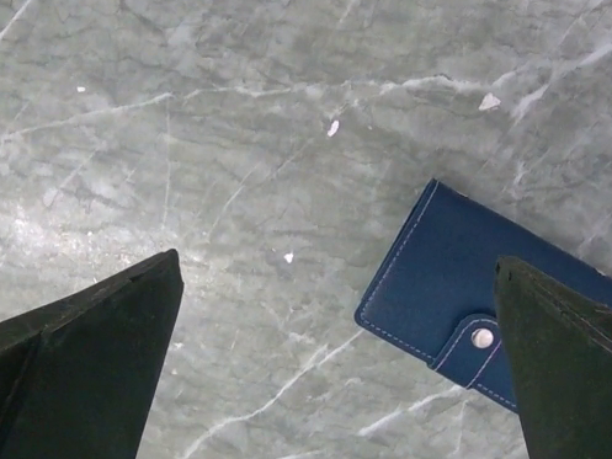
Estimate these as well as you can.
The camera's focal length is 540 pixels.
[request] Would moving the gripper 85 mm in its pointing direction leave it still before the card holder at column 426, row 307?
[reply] no
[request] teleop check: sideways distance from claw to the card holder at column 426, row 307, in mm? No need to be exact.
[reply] 38 mm right
